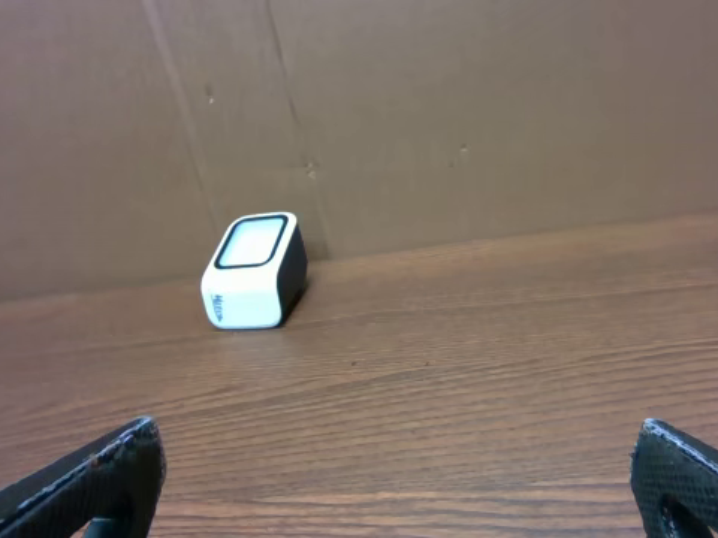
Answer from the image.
**Compared to the surface at (488, 467), how much farther from the lens is the surface at (271, 166)? (in cm) No need to be exact. Digits only.**
32

**Compared to the surface at (564, 489), how much farther from the lens is the brown cardboard wall at pixel (519, 105)? (in cm) No need to be exact. Digits only.**
26

**Compared to the surface at (207, 487), how much farther from the lens is the surface at (590, 178)? (in cm) No need to be exact. Digits only.**
21

**What is the distance between the camera and the surface at (258, 262)? (in cm) No need to be exact. Digits only.**
52

**I'd like the distance from the camera to the surface at (563, 214). (in cm) No need to be exact. Digits only.**
58

